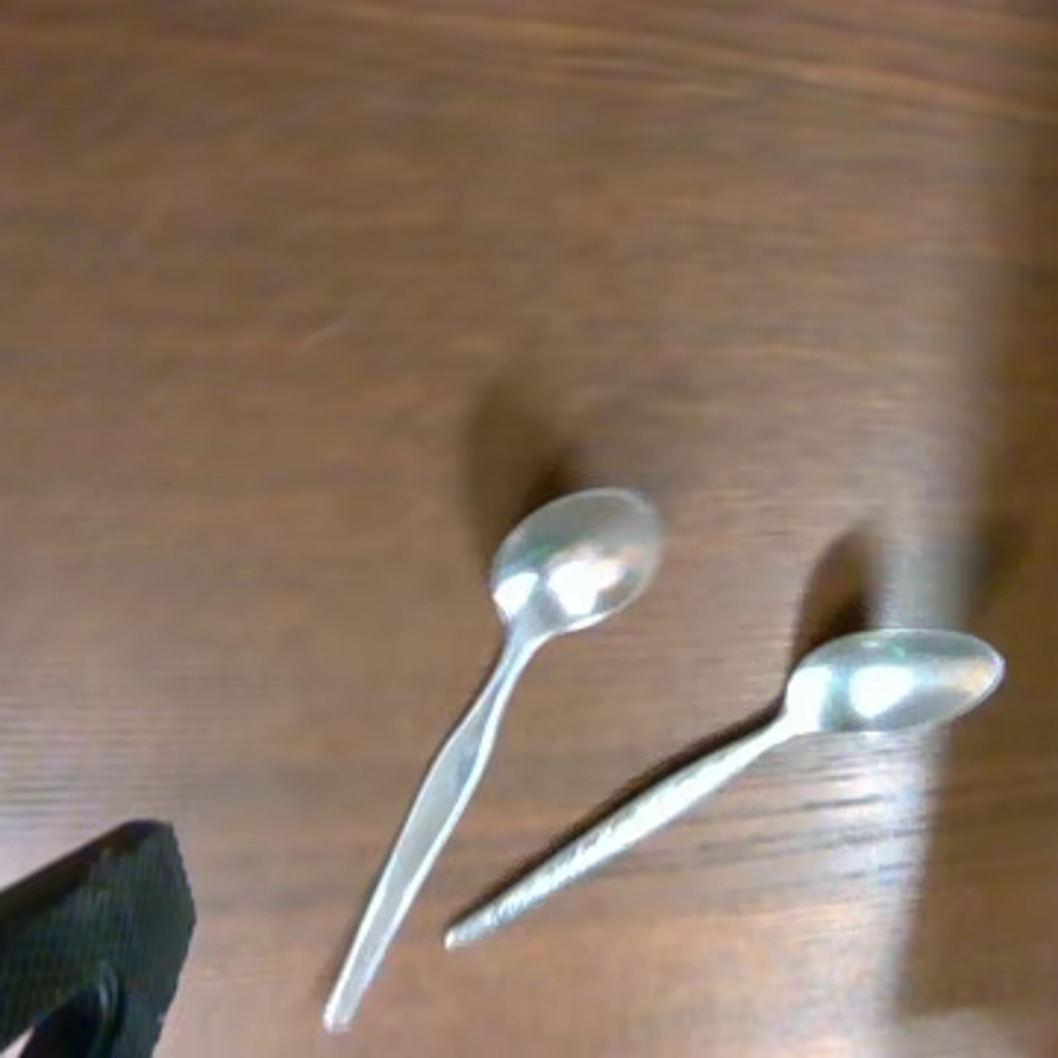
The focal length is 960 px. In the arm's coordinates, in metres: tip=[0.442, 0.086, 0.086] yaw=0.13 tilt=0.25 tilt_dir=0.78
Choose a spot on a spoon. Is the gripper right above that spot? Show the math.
Spoon: at (574, 562)
Where the gripper would land: (551, 584)
Offset right in the picture ≈ 0.005 m
Offset up in the picture ≈ 0.004 m
Picture right, in the arm's axes = (cos(yaw), sin(yaw)) = (cos(0.13), sin(0.13)) = (0.992, 0.130)
Picture up, in the arm's axes = (-sin(yaw), cos(yaw)) = (-0.130, 0.992)
Move = offset right * picture right + offset up * picture up = 0.005 * (0.992, 0.130) + 0.004 * (-0.130, 0.992) = (0.004, 0.005) m
Target = tip + move = (0.442, 0.086) + (0.004, 0.005) = (0.446, 0.091) m
Length of the move = sqrt(0.004^2 + 0.005^2) = 0.006 m
Lined up (within 0.02 m)? 0.006 < 0.02, so yes
